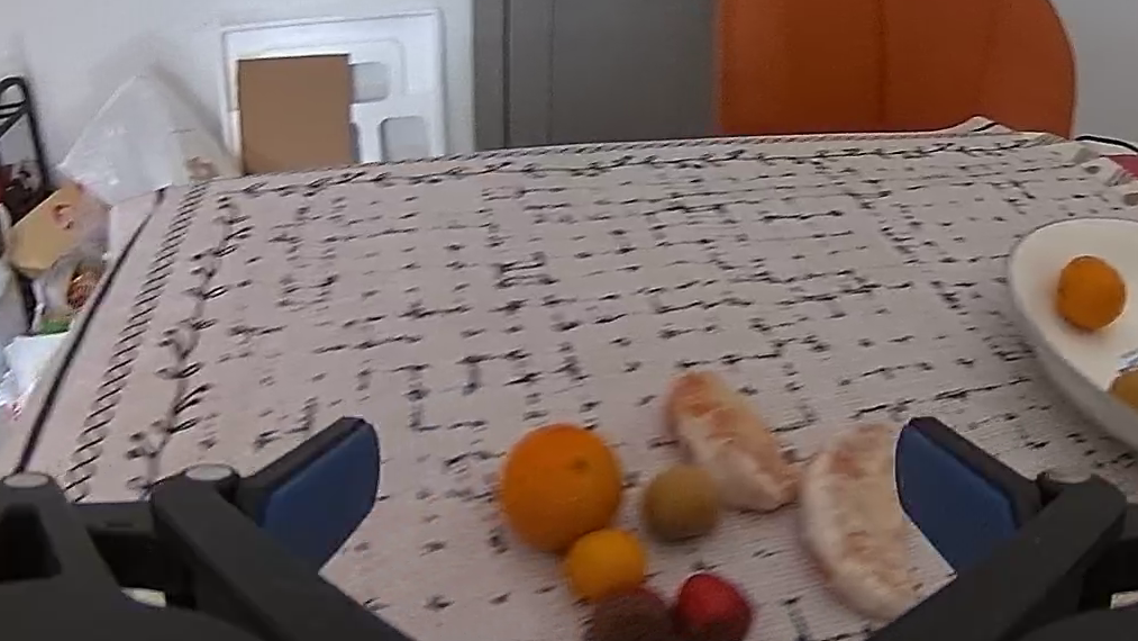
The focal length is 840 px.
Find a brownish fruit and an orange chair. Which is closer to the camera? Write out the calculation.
Brownish fruit: pixel (682, 504), depth: about 26.6 cm
Orange chair: pixel (888, 18), depth: about 89.3 cm
Compare the depths: 26.6 < 89.3
Answer: brownish fruit
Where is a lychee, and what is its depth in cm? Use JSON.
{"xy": [629, 620], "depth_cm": 22.0}
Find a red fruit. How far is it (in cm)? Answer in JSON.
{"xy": [713, 608], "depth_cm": 22.5}
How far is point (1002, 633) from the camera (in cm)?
6.3
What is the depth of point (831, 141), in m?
0.595
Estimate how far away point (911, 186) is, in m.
0.527
